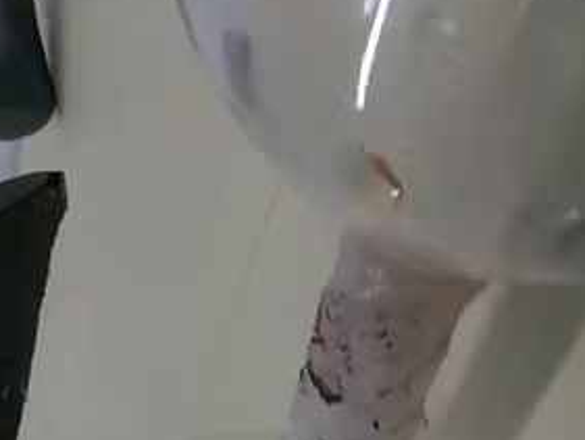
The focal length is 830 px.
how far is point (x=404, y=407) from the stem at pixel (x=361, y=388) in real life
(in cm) 0.7
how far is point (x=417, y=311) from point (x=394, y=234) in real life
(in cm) 1.4
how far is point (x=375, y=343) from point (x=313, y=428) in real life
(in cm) 1.9
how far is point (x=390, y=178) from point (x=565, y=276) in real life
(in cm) 1.9
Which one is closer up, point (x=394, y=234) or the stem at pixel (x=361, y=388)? point (x=394, y=234)
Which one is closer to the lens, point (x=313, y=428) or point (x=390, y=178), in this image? point (x=390, y=178)
